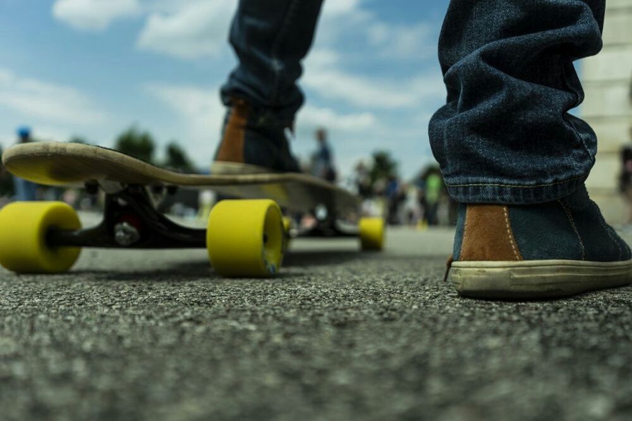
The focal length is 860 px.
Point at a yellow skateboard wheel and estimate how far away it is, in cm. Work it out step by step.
Location: (246, 237)
Edge pixels: (236, 200), (256, 276)
Size in pixels = √((256 − 236)² + (276 − 200)²) = 79 px
True size ≈ 7.2 cm
Depth = focal length × true size ÷ size in pixels = 860 × 7.2 ÷ 79 = 78.4 cm
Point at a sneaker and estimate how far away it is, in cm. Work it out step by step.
Location: (253, 143)
Edge pixels: (222, 132), (297, 162)
Size in pixels = √((297 − 222)² + (162 − 132)²) = 81 px
True size ≈ 9.4 cm
Depth = focal length × true size ÷ size in pixels = 860 × 9.4 ÷ 81 = 99.8 cm
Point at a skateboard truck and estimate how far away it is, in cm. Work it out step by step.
Location: (129, 224)
Edge pixels: (51, 228), (205, 231)
Size in pixels = √((205 − 51)² + (231 − 228)²) = 154 px
True size ≈ 15.3 cm
Depth = focal length × true size ÷ size in pixels = 860 × 15.3 ÷ 154 = 85.4 cm
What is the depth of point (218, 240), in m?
0.786
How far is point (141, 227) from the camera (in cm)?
85.3
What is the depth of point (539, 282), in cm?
62.6
